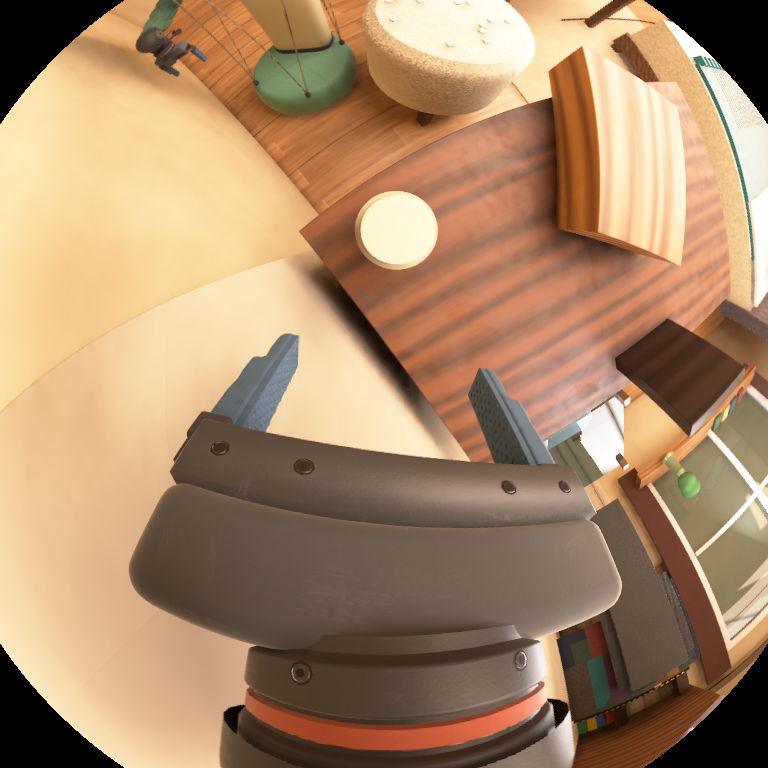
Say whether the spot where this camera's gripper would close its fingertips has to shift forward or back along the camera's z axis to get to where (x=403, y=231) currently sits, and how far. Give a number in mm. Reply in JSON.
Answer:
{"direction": "forward", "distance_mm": 56}

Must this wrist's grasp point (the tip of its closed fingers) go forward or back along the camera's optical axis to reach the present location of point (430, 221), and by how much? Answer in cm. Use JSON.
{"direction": "forward", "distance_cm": 5.1}

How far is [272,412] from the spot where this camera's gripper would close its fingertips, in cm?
6.8

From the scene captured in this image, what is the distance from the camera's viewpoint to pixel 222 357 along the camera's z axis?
0.592 feet

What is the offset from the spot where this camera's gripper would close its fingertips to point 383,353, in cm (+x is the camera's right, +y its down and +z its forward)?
(-0.4, -5.3, 42.4)

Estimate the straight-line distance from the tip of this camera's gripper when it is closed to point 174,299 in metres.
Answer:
0.163

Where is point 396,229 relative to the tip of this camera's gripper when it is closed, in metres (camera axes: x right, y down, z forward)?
(0.008, -0.118, 0.055)

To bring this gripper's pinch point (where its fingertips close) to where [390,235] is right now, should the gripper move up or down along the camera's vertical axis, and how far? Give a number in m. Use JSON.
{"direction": "up", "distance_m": 0.114}

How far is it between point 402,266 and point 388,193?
68 mm

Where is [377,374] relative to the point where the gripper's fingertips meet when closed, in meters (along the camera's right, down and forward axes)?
(-0.014, -0.006, 0.319)

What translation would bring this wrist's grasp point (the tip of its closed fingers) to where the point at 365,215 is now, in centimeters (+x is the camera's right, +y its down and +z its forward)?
(-1.8, -12.9, 4.9)

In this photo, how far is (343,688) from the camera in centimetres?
2.0

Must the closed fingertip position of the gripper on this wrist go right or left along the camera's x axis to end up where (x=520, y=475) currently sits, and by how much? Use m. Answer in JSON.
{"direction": "right", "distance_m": 0.035}

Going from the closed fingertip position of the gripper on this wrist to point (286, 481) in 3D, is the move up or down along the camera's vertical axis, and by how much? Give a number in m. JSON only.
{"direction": "down", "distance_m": 0.030}

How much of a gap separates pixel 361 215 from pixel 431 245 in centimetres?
6.7

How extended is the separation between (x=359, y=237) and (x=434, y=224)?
6.6 cm

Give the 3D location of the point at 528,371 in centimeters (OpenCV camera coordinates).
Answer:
(24.5, -2.1, 43.0)

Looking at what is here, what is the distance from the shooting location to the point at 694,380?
25.0cm

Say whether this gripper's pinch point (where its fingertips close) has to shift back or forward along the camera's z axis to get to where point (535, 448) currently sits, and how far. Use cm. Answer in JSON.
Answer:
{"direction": "back", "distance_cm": 5.5}

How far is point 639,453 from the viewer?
59.78 inches
